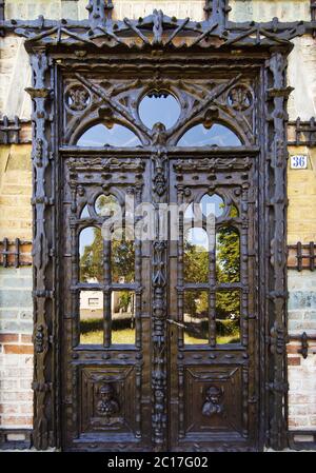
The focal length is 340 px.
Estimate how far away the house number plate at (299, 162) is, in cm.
274.0
